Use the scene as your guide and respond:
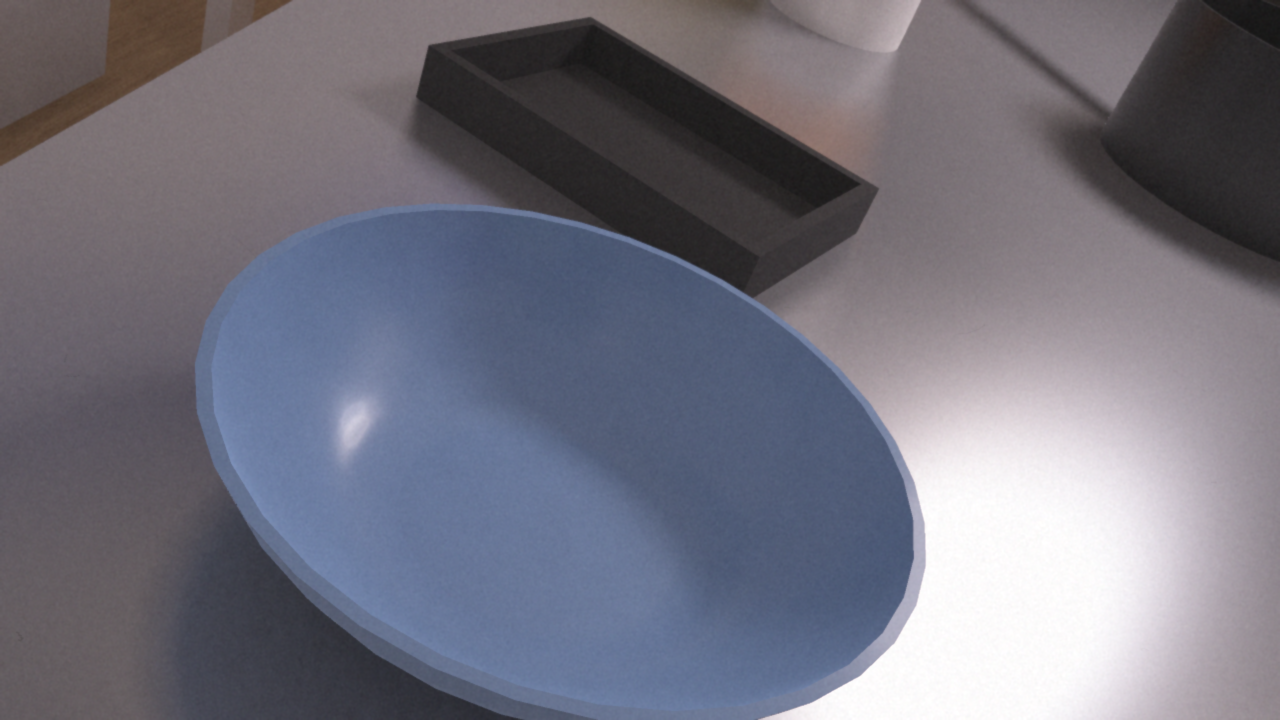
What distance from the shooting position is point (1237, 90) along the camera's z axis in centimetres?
60.1

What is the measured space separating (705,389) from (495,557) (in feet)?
0.267

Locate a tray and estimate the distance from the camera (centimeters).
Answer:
(654, 140), 47.0 centimeters

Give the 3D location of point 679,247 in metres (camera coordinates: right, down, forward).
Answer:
(0.013, -0.038, 0.394)

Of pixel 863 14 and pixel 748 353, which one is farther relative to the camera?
pixel 863 14

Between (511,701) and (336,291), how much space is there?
126 millimetres

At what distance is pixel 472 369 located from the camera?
301mm

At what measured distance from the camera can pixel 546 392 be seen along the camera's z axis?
1.011ft

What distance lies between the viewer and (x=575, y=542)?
271 millimetres

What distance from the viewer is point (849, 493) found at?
280mm

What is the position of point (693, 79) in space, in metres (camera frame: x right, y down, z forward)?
(0.023, -0.118, 0.486)

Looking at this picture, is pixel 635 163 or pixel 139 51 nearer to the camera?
pixel 635 163

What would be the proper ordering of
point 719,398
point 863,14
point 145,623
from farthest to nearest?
1. point 863,14
2. point 719,398
3. point 145,623

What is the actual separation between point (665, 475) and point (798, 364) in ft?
0.150

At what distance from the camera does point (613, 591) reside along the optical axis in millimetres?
262

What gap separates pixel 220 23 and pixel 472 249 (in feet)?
5.409

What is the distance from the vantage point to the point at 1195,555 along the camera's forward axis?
1.194ft

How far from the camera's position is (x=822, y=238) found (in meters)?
0.431
